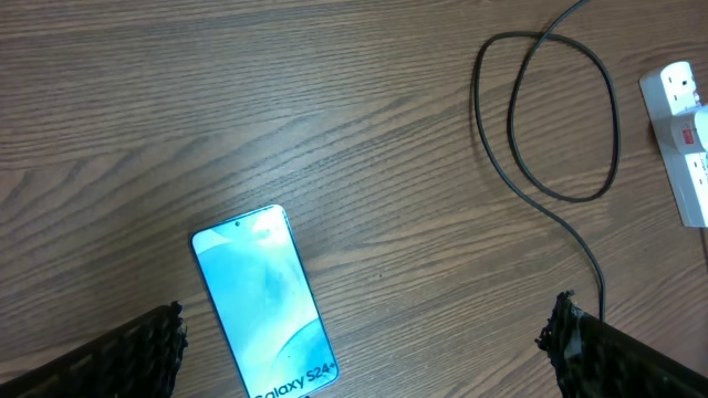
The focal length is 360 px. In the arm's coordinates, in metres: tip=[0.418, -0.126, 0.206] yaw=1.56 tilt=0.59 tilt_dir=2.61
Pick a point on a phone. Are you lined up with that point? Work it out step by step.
Phone: pixel (249, 261)
Where the gripper would land: (272, 251)
Offset right in the picture ≈ -0.017 m
Offset up in the picture ≈ -0.007 m
Picture right, in the arm's axes = (cos(yaw), sin(yaw)) = (cos(1.56), sin(1.56)) = (0.011, 1.000)
Picture up, in the arm's axes = (-sin(yaw), cos(yaw)) = (-1.000, 0.011)
Move = offset right * picture right + offset up * picture up = -0.017 * (0.011, 1.000) + (-0.007) * (-1.000, 0.011) = (0.007, -0.017) m
Goal = tip + move = (0.418, -0.126) + (0.007, -0.017) = (0.425, -0.143) m
Length of the move = sqrt(0.007^2 + (-0.017)^2) = 0.018 m
Lined up (within 0.02 m)? 0.018 < 0.02, so yes
